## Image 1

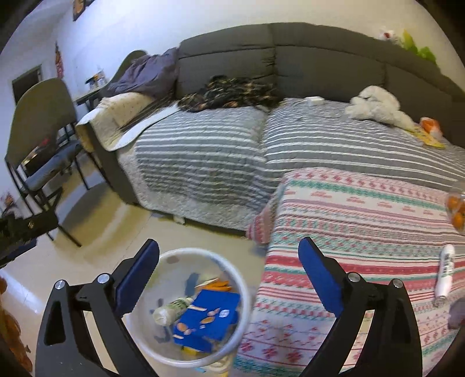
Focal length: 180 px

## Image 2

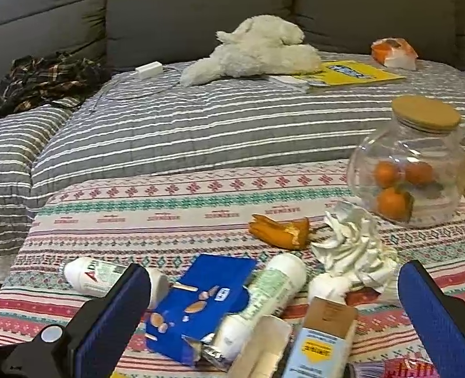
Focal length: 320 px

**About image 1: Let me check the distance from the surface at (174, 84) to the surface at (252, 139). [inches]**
27.6

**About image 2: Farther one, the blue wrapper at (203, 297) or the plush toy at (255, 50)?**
plush toy

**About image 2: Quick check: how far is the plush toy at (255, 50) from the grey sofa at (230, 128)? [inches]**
8.9

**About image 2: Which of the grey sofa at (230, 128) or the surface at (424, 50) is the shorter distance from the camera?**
grey sofa at (230, 128)

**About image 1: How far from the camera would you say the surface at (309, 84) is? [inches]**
25.4

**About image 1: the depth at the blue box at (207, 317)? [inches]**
7.8

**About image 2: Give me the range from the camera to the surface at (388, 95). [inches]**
19.3

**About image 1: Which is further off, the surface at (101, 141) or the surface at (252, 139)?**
surface at (101, 141)

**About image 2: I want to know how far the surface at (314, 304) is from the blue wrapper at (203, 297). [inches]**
3.6

